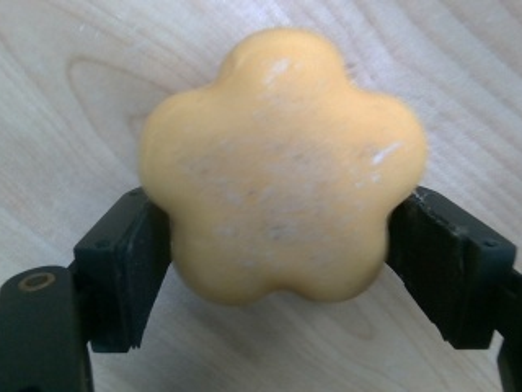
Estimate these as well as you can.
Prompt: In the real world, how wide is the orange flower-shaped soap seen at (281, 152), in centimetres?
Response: Around 5.7cm across.

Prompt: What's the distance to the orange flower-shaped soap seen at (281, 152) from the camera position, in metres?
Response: Roughly 0.070m from the viewpoint.

